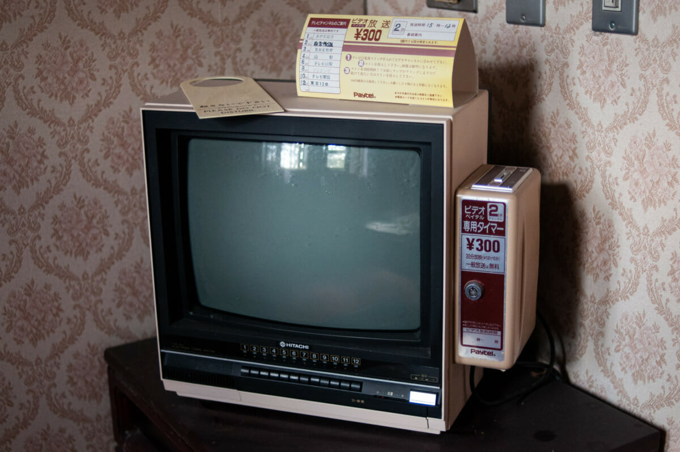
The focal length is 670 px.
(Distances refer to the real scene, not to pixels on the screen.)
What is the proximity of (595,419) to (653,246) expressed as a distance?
1.04 feet

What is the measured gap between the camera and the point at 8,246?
1.35 m

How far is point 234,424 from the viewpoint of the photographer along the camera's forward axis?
119cm

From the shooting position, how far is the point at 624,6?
1073mm

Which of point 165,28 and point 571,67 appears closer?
point 571,67

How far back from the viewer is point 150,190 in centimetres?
117

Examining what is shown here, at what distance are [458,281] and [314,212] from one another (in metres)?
0.26

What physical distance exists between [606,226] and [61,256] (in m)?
1.08

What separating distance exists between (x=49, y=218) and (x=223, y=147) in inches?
19.3

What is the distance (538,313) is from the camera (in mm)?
1330

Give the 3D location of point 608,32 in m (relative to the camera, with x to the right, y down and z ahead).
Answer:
(0.44, -0.32, 1.11)

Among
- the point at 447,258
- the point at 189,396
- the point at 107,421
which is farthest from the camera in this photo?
the point at 107,421

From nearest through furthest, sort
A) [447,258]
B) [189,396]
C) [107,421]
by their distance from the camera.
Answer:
1. [447,258]
2. [189,396]
3. [107,421]

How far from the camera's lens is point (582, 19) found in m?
1.16

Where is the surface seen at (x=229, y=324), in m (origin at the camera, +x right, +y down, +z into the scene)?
(-0.20, 0.18, 1.22)

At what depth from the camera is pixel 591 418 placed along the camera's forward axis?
1.18 m

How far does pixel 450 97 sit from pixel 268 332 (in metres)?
0.51

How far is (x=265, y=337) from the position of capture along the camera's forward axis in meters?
1.17

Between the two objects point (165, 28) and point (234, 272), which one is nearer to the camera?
point (234, 272)

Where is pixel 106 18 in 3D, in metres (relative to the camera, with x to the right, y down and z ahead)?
(-0.47, -0.42, 1.36)

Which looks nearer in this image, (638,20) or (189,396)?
(638,20)

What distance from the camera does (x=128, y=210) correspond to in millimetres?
1471
